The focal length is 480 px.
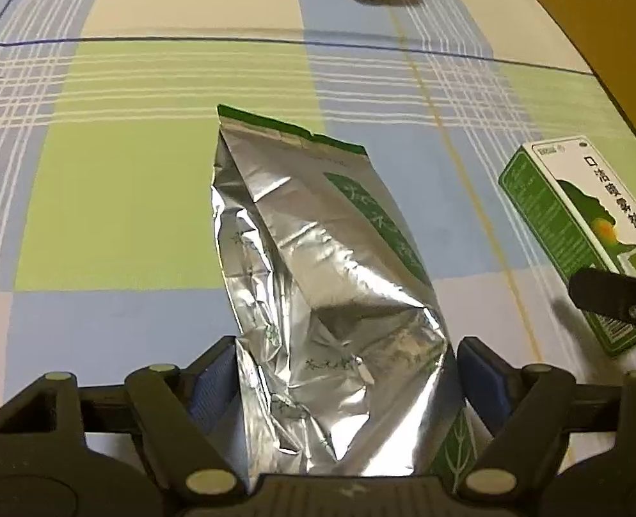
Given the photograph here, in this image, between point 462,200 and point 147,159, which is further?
point 462,200

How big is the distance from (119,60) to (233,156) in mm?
144

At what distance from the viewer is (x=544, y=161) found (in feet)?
0.710

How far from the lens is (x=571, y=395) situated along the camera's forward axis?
8.6 cm

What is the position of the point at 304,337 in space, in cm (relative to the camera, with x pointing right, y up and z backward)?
(-0.4, -2.2, -13.2)

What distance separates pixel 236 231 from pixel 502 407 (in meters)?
0.097

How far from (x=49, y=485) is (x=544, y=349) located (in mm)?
196

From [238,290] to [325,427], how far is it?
0.052 m

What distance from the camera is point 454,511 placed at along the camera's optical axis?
0.055 meters

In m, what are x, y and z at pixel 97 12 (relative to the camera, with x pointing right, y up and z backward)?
(-0.150, 0.159, -0.263)

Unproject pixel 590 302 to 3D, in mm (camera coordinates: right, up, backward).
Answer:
(114, -20, -177)

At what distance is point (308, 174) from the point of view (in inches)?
6.24

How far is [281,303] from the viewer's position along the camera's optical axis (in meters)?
0.138

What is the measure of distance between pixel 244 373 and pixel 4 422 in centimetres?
7.5

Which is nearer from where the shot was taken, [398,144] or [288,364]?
[288,364]

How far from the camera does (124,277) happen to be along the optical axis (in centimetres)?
17.8

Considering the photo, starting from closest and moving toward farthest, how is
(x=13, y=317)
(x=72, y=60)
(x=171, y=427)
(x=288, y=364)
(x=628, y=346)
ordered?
1. (x=171, y=427)
2. (x=288, y=364)
3. (x=13, y=317)
4. (x=628, y=346)
5. (x=72, y=60)

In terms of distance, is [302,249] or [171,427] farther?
[302,249]

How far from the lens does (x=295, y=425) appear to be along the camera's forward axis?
0.124 m

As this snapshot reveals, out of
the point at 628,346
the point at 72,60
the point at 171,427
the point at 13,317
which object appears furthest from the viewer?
the point at 72,60

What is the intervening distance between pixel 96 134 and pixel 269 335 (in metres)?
0.147

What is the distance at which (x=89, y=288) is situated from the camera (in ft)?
0.568

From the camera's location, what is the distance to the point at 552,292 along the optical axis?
0.211 metres
